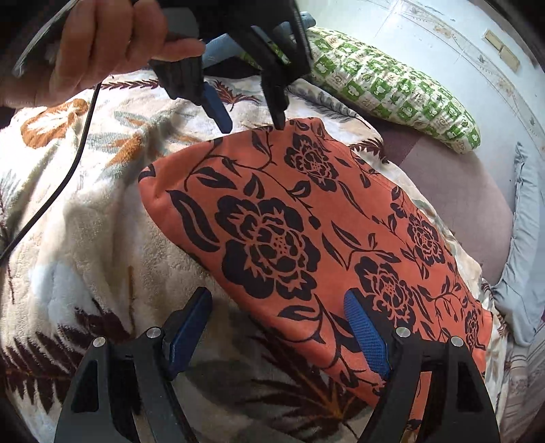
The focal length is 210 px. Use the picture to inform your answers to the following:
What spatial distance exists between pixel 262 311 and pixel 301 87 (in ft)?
1.409

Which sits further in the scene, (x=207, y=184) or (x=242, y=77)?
(x=242, y=77)

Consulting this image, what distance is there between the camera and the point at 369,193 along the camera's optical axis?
8.35 inches

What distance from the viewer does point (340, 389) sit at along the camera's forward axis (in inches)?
4.28

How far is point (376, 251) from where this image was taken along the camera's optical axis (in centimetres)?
16.4

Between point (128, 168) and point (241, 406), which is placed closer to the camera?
point (241, 406)

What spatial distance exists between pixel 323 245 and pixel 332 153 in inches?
5.25

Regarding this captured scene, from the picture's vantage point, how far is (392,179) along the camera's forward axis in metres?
0.341

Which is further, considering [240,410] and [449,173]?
[449,173]

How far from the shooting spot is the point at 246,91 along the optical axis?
0.284 m

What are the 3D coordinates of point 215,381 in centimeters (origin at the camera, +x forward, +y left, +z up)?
(8.8, 3.3, -7.9)

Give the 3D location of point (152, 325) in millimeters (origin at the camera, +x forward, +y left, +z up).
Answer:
(88, 65, -48)

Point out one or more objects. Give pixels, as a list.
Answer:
- black cable (63, 184)

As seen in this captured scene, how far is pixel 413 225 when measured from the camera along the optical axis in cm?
21.5

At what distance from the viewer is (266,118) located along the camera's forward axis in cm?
24.0

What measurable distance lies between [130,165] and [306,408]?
0.662ft

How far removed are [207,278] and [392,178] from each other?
1.202 ft

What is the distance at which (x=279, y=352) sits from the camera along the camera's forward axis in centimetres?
11.2
